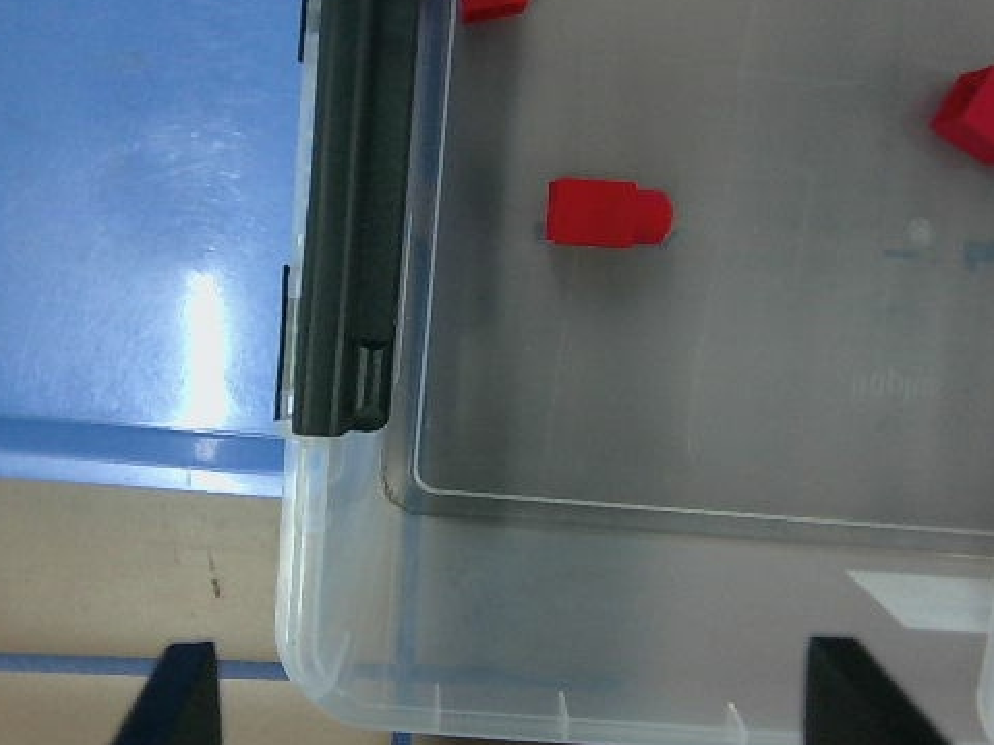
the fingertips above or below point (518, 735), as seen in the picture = above
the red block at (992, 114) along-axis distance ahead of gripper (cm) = 31.7
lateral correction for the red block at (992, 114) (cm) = 25.4 right
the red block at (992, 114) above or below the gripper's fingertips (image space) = above
